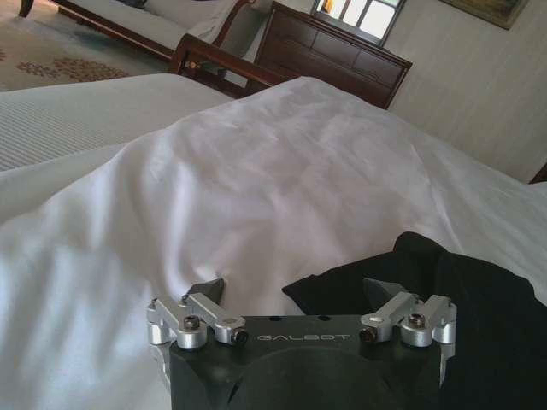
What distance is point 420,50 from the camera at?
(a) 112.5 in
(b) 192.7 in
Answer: a
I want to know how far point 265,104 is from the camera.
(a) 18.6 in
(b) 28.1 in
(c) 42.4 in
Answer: b
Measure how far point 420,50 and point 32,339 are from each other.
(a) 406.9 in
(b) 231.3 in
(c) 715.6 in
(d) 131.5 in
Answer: d
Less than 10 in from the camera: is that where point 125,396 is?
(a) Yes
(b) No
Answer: a
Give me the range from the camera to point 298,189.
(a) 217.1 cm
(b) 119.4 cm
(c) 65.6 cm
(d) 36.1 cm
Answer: d
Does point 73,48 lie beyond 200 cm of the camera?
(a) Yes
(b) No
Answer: a
